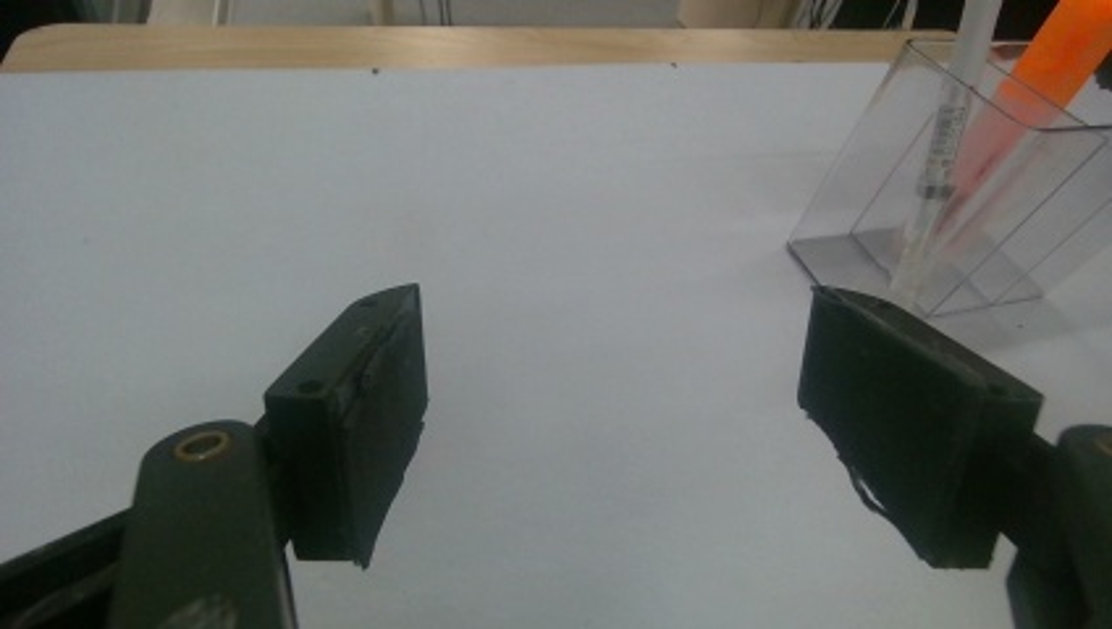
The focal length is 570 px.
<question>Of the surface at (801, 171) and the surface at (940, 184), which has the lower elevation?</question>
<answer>The surface at (801, 171) is lower.</answer>
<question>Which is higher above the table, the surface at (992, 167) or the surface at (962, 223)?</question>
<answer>It's the surface at (992, 167).</answer>
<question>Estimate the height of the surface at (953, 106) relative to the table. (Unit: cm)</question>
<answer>It's 8.7 cm up.</answer>
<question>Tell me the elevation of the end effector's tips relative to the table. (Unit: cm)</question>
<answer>The drop is 9.0 cm.</answer>
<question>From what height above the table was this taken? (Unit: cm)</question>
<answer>It's 17.3 cm up.</answer>
